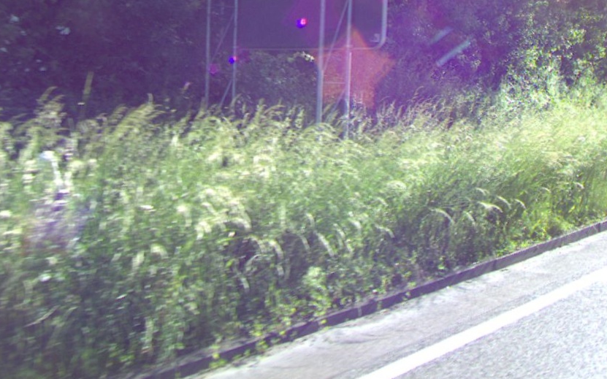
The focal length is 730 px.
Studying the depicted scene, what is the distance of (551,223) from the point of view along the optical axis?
8453 millimetres

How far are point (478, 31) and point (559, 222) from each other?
29.8ft

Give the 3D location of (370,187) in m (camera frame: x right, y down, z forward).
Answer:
(0.54, -0.03, 6.44)

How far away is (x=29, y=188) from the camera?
5.98m

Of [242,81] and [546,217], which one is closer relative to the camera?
[546,217]

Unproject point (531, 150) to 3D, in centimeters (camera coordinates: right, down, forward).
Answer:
(235, -43, 838)

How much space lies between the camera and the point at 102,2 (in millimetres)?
7643

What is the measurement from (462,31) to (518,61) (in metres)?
2.90

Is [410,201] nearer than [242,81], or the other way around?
[410,201]

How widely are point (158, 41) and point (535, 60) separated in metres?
11.8

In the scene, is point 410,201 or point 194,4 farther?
point 194,4

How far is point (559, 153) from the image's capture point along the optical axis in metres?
8.06

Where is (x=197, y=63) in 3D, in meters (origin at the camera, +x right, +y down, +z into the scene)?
(-1.29, -1.47, 8.79)

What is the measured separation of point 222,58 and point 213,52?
187mm

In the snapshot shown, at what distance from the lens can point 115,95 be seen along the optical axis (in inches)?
313

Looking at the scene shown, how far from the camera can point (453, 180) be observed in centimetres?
717

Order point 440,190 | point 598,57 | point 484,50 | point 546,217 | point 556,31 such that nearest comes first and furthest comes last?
point 440,190
point 546,217
point 484,50
point 556,31
point 598,57

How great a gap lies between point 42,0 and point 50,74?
87 centimetres

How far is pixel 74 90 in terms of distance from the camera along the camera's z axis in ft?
26.0

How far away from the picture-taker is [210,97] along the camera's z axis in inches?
363

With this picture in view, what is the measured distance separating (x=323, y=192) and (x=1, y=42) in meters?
3.45

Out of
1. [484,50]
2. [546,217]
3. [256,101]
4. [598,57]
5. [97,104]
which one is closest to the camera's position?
[97,104]

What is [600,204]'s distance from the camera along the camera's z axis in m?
9.80
